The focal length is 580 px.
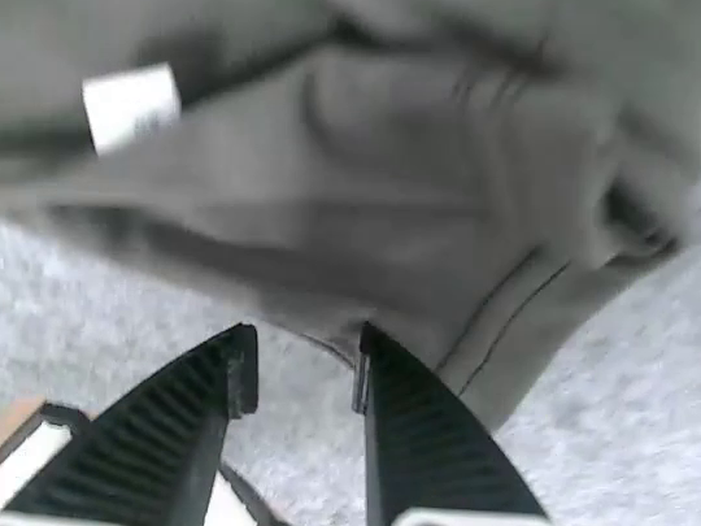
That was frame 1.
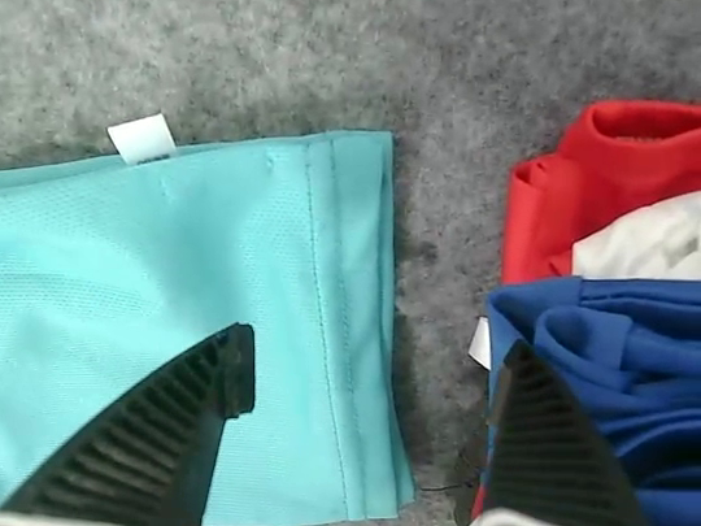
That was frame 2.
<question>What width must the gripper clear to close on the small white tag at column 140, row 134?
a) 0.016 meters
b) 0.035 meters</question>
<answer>a</answer>
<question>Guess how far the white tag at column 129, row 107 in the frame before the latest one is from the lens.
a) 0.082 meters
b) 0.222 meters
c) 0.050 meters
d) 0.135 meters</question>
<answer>d</answer>
